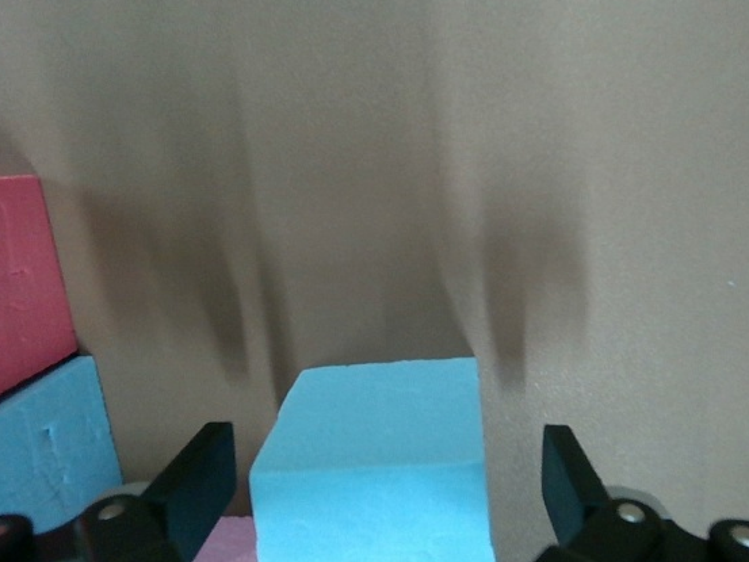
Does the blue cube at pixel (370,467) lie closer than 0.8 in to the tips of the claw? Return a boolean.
false
